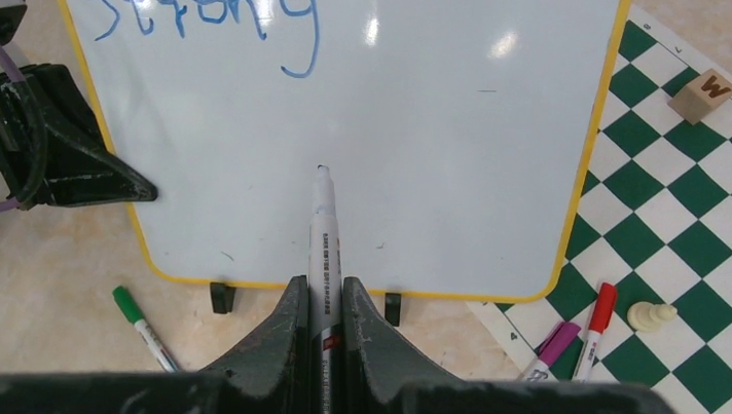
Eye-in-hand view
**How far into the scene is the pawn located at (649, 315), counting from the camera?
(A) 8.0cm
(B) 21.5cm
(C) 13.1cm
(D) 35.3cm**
(D) 35.3cm

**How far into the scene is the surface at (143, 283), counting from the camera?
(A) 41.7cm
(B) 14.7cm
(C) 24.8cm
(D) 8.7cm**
(A) 41.7cm

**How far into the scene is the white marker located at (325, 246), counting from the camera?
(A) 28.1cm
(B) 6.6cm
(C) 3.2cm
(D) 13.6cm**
(D) 13.6cm

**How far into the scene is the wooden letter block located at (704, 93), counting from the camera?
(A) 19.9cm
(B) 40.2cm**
(B) 40.2cm

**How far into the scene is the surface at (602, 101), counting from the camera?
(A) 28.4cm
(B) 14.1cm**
(A) 28.4cm

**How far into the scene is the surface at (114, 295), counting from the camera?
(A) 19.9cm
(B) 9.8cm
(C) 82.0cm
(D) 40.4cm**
(D) 40.4cm

